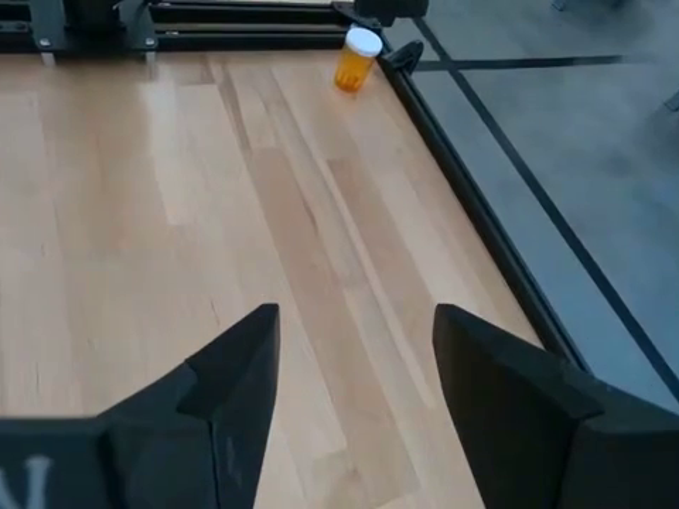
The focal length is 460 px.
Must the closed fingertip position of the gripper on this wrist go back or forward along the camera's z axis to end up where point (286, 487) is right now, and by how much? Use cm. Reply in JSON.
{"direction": "forward", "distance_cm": 23.9}

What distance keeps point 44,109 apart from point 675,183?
2669mm

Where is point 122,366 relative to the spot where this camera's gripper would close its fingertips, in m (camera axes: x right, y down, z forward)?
(-0.176, 0.071, 0.245)

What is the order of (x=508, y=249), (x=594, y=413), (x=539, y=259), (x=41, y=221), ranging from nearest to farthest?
1. (x=594, y=413)
2. (x=41, y=221)
3. (x=508, y=249)
4. (x=539, y=259)

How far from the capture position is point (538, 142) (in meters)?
2.14

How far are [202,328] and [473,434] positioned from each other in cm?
33.4

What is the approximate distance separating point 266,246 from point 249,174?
0.296 feet

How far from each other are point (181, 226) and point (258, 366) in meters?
0.38

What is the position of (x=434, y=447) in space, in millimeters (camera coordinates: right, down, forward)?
(82, 167, 401)

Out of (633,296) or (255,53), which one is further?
(633,296)

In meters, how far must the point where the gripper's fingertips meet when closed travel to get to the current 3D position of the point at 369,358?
0.33

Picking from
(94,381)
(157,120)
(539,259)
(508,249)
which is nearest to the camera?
(94,381)

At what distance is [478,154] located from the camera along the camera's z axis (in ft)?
6.45

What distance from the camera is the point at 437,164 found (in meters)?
0.59

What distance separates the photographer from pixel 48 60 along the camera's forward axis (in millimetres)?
476

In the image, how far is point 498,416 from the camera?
0.262 ft

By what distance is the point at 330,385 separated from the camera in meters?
0.40

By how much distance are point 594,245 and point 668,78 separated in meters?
1.70

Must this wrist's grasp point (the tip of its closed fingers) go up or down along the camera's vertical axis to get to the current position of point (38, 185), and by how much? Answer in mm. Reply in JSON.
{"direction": "up", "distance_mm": 82}

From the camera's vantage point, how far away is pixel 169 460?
4.7cm

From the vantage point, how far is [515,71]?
2.40 meters

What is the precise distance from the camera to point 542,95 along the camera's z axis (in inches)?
92.94

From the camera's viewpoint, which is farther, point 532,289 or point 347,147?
point 347,147

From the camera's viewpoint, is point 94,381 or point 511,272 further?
point 511,272

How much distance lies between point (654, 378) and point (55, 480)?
197.7 centimetres

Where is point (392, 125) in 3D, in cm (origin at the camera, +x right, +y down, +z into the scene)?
(6.8, -16.8, 60.1)

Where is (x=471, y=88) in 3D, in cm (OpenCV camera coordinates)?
(62.2, -78.6, 220.7)
